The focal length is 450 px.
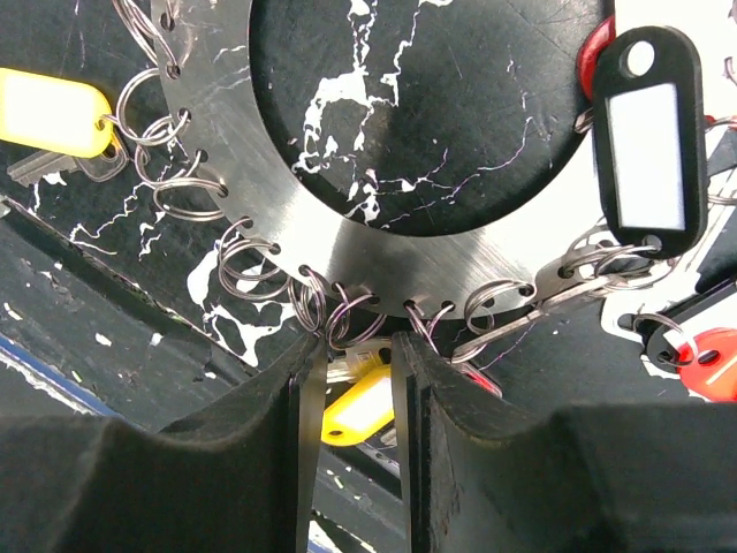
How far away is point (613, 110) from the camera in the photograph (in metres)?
0.102

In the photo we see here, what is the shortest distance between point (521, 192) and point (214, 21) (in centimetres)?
9.3

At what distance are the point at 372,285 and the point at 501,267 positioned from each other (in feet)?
0.131

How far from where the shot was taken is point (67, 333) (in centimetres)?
20.1

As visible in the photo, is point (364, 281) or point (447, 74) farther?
point (364, 281)

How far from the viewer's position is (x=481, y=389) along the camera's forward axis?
0.303 ft

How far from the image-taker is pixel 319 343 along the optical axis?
135 mm

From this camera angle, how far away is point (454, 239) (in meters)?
0.130

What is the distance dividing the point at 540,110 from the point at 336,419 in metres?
0.121

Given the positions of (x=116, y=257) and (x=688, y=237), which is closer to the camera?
(x=688, y=237)

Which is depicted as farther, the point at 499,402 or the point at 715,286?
the point at 715,286

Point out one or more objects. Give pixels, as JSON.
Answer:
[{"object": "keyring", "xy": [381, 249]}]

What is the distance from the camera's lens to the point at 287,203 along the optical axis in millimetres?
137

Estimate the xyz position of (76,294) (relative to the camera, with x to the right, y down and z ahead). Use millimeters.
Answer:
(-123, 6, 188)

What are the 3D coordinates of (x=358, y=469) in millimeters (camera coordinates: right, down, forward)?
(-5, 83, 198)

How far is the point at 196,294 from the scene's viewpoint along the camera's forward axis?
167 mm

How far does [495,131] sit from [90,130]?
12.2 centimetres

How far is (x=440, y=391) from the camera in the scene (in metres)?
0.092
